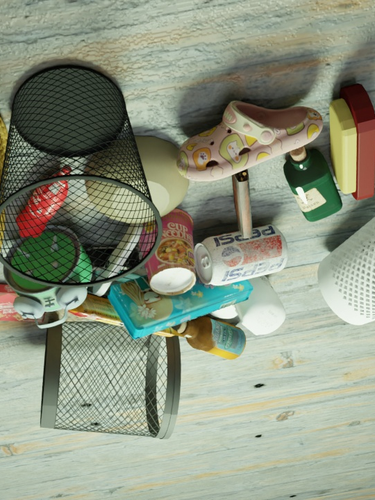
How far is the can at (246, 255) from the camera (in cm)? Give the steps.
Opposite edges: (195, 265), (286, 246)
True span ≈ 14.8 cm
Span in the image = √((286 − 195)² + (265 − 246)²) = 93 px
Focal length ≈ 640 px
Depth = focal length × true span ÷ span in the image = 640 × 14.8 ÷ 93 = 101.8 cm
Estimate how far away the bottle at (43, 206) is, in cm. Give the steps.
Opposite edges: (70, 167), (20, 235)
True span ≈ 12.0 cm
Span in the image = √((70 − 20)² + (235 − 167)²) = 84 px
Depth = focal length × true span ÷ span in the image = 640 × 12.0 ÷ 84 = 91.4 cm
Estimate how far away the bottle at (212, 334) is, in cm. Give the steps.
Opposite edges: (185, 323), (245, 345)
True span ≈ 12.3 cm
Span in the image = √((245 − 185)² + (345 − 323)²) = 64 px
Depth = focal length × true span ÷ span in the image = 640 × 12.3 ÷ 64 = 123.0 cm
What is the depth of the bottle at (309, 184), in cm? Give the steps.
Opposite edges: (305, 149), (331, 215)
True span ≈ 10.3 cm
Span in the image = √((331 − 305)² + (215 − 149)²) = 71 px
Depth = focal length × true span ÷ span in the image = 640 × 10.3 ÷ 71 = 92.8 cm
